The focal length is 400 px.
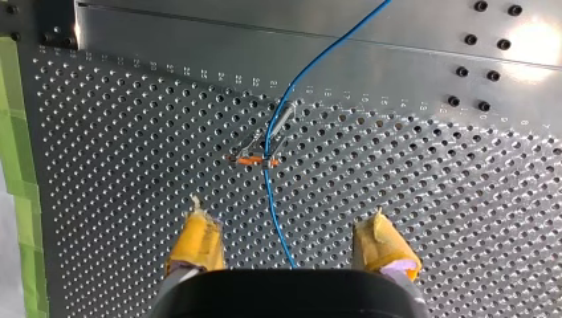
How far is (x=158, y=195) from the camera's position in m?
0.522

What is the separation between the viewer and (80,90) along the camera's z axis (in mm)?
482

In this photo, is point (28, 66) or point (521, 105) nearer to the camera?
point (521, 105)

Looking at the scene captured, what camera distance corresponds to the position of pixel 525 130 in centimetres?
40.6

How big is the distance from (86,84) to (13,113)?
12.0 cm

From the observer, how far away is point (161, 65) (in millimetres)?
451

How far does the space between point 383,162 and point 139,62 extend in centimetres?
29.8

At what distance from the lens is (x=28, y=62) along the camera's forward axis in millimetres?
480

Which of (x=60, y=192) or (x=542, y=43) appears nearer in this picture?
(x=542, y=43)

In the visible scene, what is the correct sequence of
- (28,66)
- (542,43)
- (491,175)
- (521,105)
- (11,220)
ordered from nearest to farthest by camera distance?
(542,43) → (521,105) → (491,175) → (28,66) → (11,220)

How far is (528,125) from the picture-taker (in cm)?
40.4

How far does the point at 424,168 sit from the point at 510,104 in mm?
105

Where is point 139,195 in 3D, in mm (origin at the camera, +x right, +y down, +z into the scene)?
(-187, 33, 525)

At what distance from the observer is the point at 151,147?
1.619 feet

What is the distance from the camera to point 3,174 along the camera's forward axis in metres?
0.554

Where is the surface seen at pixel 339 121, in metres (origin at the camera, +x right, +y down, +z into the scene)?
(0.063, -0.054, 0.438)

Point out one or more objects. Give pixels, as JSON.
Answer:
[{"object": "orange-tipped clip", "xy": [256, 159]}]

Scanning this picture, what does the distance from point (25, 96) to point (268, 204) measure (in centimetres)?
33.1
